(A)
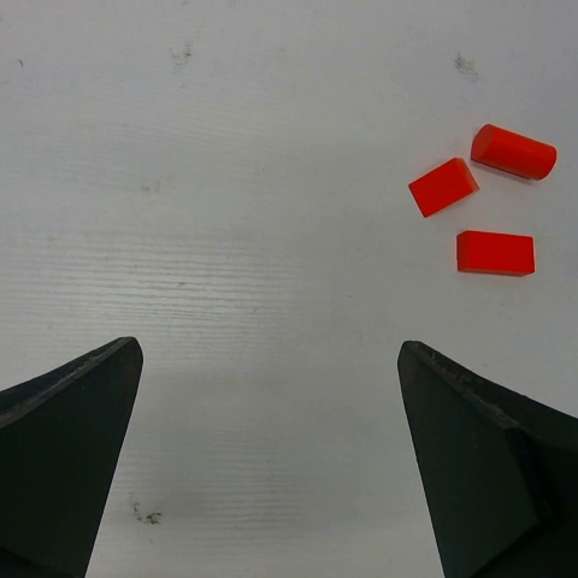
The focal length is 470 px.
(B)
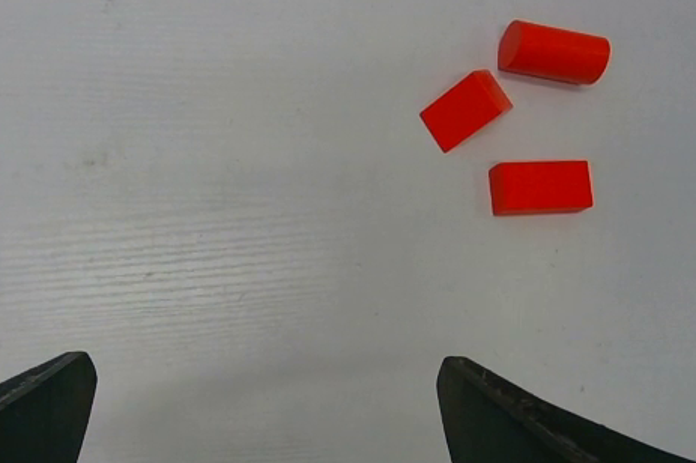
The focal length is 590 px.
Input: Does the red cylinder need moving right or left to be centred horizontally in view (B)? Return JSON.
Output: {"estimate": "left"}
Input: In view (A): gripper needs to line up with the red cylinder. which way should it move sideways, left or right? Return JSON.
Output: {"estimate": "right"}
